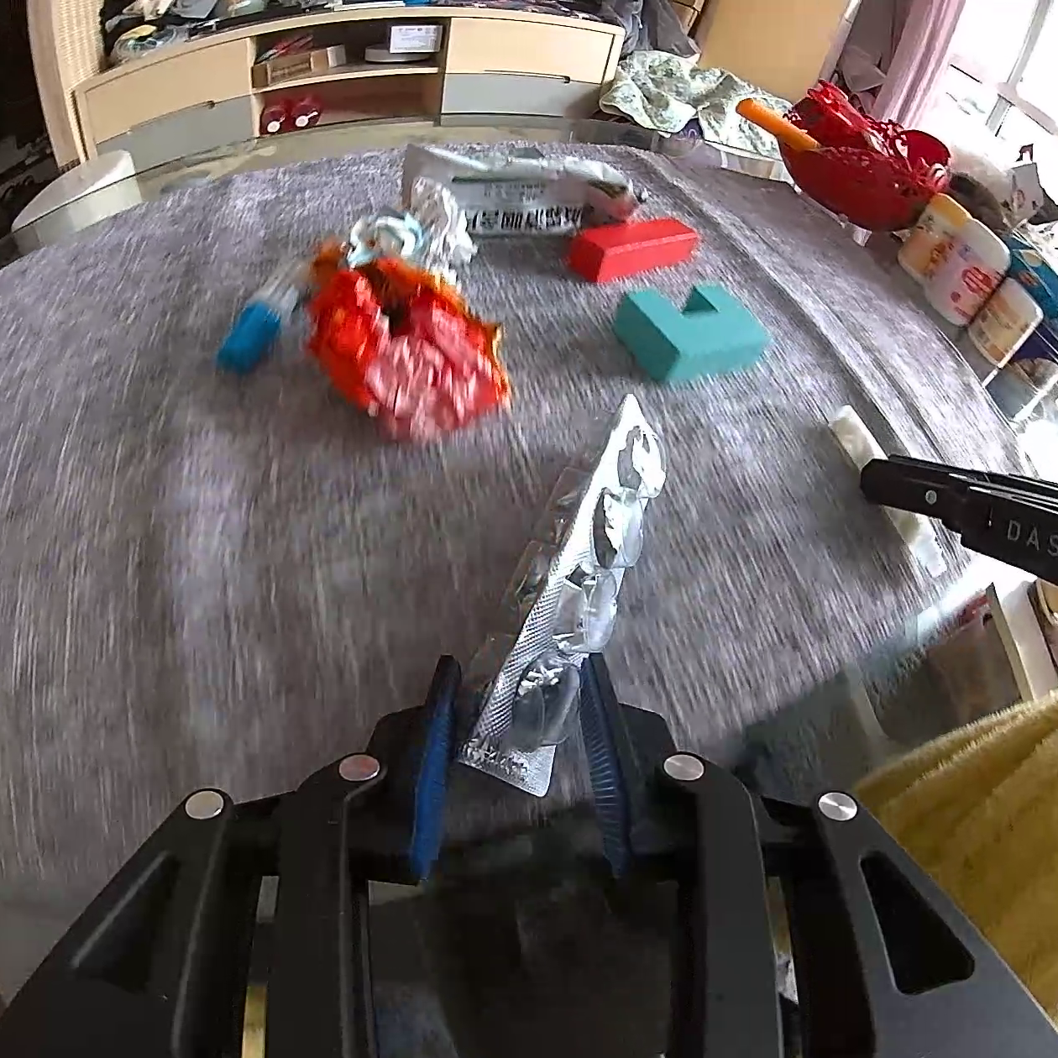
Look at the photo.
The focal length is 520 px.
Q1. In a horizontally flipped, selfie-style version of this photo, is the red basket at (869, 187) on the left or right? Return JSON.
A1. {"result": "left"}

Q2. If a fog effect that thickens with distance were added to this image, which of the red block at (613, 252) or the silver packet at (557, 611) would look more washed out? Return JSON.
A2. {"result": "the red block"}

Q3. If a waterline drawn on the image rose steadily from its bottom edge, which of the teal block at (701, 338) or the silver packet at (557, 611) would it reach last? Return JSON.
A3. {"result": "the teal block"}

